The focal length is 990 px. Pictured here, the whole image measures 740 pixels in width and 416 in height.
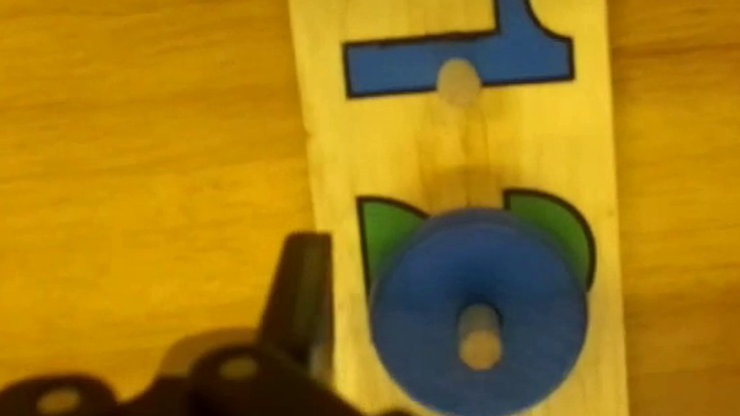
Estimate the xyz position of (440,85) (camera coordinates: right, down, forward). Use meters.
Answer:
(0.013, -0.022, 0.175)

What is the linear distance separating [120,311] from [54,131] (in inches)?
1.47

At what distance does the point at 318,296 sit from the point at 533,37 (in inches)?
2.60

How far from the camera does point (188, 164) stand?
188mm

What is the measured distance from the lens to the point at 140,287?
19.6 cm

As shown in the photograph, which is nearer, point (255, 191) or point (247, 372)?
point (247, 372)

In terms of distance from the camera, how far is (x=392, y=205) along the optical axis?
0.181 m

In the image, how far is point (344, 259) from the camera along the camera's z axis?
0.606 ft

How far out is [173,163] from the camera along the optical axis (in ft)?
0.619

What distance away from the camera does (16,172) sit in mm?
191

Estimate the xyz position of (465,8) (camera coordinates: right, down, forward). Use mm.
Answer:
(17, -35, 171)

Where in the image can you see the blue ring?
(425, 329)

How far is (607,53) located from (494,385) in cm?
6.2

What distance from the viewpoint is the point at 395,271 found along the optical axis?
0.171 m

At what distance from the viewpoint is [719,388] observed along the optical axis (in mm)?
194

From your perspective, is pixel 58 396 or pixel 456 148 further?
pixel 456 148

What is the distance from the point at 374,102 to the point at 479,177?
0.023 metres

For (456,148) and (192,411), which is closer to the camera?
(192,411)
